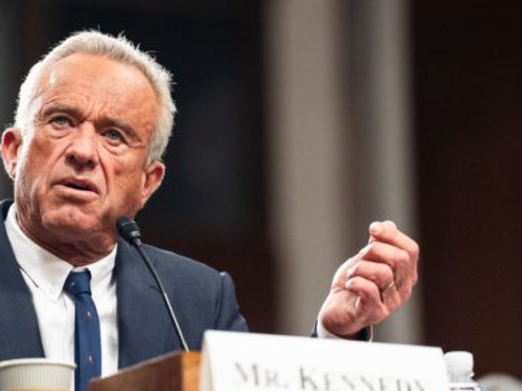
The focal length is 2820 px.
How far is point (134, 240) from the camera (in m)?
4.75
